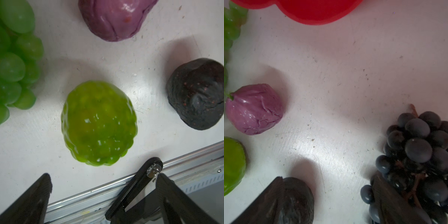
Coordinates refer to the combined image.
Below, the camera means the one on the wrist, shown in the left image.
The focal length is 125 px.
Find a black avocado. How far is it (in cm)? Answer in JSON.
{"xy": [199, 93], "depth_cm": 12.1}
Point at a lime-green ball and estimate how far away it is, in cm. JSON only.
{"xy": [99, 124], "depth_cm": 9.5}
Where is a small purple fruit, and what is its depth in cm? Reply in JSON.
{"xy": [116, 17], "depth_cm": 8.2}
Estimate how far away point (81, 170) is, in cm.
19.7
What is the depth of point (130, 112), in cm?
10.9
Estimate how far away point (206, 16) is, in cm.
13.9
